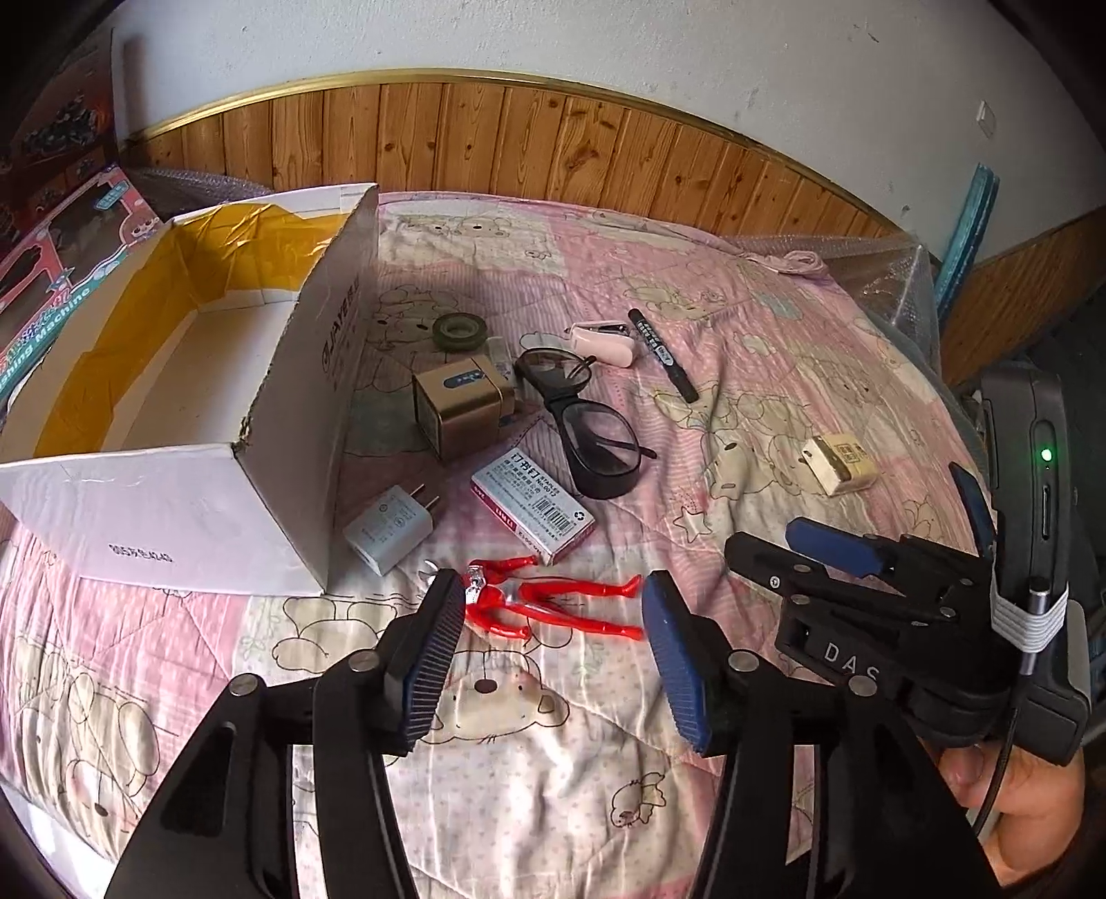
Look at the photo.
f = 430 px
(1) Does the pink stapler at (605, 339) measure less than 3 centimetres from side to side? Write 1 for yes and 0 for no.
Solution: 0
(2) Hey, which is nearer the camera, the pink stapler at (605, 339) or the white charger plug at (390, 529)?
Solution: The white charger plug
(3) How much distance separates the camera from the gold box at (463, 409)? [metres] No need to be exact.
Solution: Approx. 0.24 metres
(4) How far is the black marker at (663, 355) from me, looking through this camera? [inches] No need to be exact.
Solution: Approx. 15 inches
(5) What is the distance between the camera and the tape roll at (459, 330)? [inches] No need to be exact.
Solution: Approx. 14 inches
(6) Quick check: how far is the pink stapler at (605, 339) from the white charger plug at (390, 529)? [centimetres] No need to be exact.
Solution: Approx. 24 centimetres
